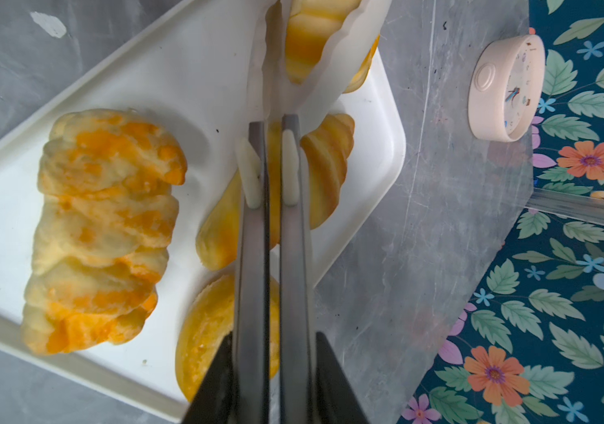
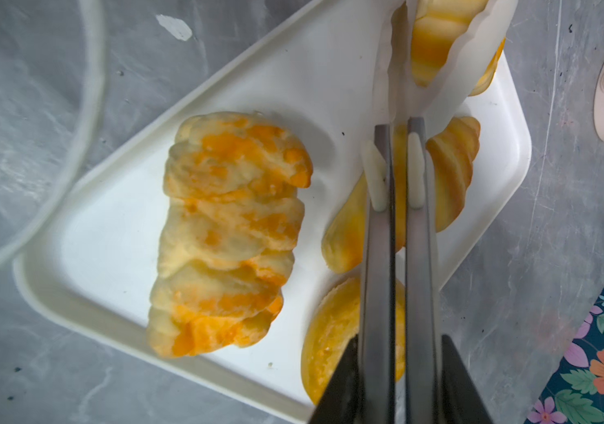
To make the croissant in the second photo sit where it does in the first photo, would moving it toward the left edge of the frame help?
Yes.

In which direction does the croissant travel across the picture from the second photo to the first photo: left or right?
Left.

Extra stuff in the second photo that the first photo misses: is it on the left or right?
Left.

